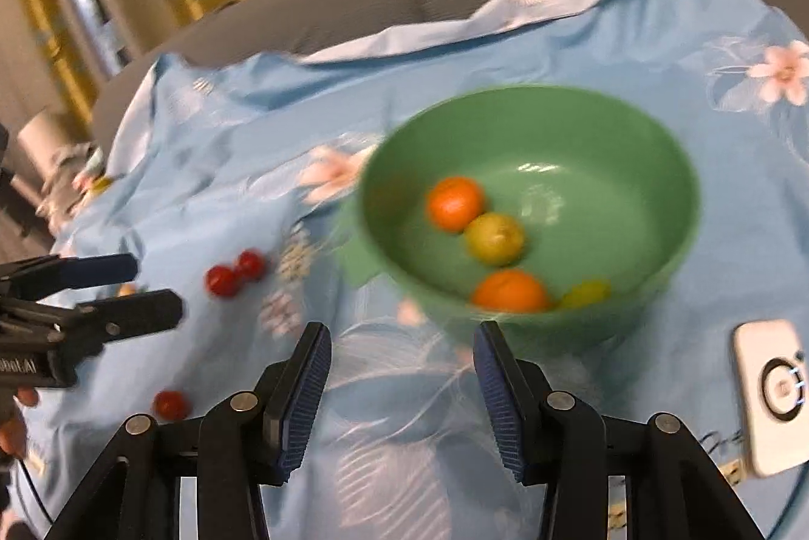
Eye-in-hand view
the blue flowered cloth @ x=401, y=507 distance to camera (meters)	0.151
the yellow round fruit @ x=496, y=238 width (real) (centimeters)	3.9
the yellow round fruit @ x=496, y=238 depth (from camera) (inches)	8.9
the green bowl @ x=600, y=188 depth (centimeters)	25.4
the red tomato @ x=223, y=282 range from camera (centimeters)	28.6
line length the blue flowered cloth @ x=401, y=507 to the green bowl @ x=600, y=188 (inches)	9.8
